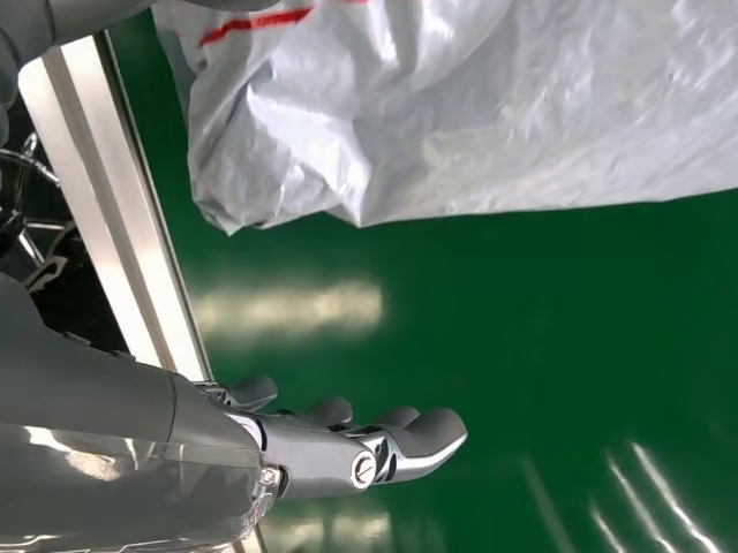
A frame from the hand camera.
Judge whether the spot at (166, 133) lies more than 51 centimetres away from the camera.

nope

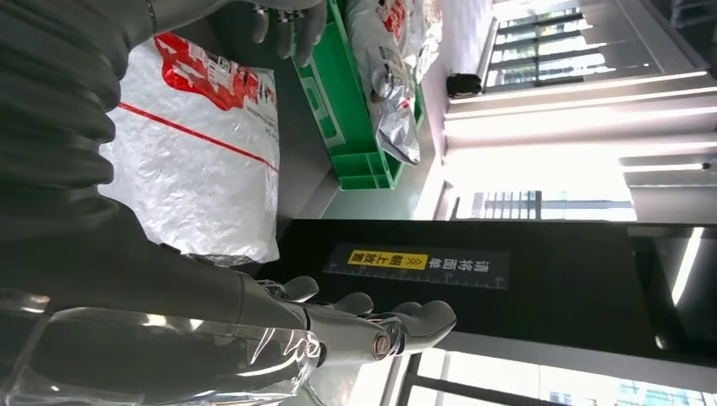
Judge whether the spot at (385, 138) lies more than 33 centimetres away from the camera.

yep

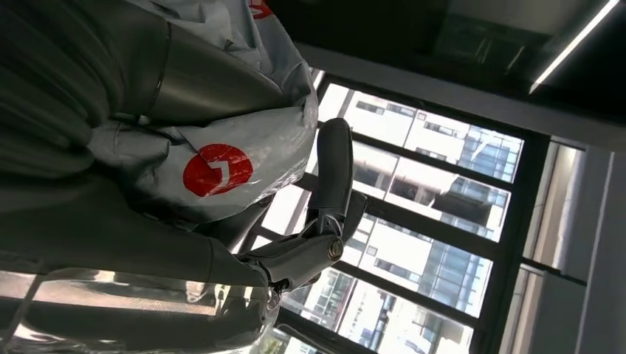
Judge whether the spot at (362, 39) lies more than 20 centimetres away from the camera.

yep

